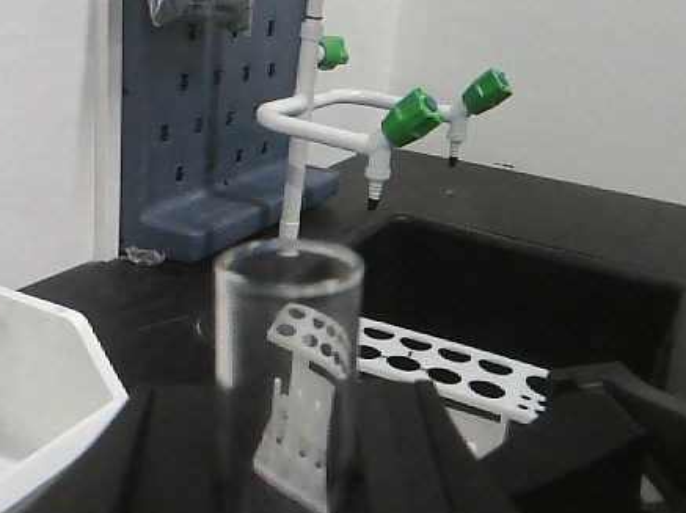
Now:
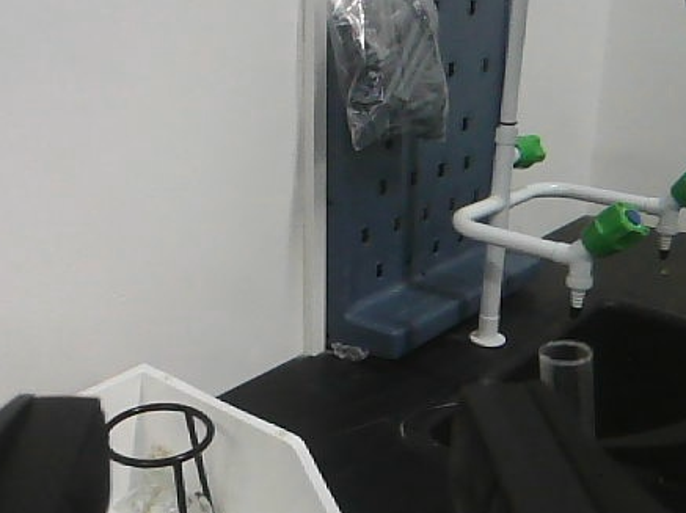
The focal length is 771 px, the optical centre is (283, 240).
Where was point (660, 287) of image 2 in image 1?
[446, 205]
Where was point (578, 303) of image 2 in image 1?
[375, 194]
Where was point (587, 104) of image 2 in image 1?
[387, 32]
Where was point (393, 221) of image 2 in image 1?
[194, 121]
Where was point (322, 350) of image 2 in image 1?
[115, 256]
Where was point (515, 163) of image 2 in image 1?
[320, 62]
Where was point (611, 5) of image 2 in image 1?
out of view
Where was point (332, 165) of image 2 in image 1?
[127, 47]
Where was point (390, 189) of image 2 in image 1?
[191, 84]
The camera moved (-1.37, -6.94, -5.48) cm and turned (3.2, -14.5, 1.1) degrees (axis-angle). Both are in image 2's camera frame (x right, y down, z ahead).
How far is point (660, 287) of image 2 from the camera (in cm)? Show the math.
Match in image 1: (446, 205)
Lens distortion: small
With the camera's turn undone = (446, 205) rotated by (-3.2, 14.5, -1.1) degrees = (666, 242)
Disparity in y = 242 - 287 = -45 px
Pixels from centre = 242 - 240 = 2 px
Depth = (focal length * move down - pixels from centre * move ahead) / disparity = (771 * (-6.94) - 2 * (-5.48)) / (-45) = (-5350.74 - (-10.96)) / (-45) = -5339.78 / (-45) = 118.7 cm
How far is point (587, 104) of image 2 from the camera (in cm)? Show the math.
Match in image 1: (387, 32)
Lens distortion: small
With the camera's turn undone = (387, 32) rotated by (-3.2, 14.5, -1.1) degrees = (590, 61)
Disparity in y = 61 - 104 = -43 px
Pixels from centre = 61 - 240 = -179 px
Depth = (focal length * move down - pixels from centre * move ahead) / disparity = (771 * (-6.94) - (-179) * (-5.48)) / (-43) = (-5350.74 - 980.92) / (-43) = -6331.66 / (-43) = 147.2 cm
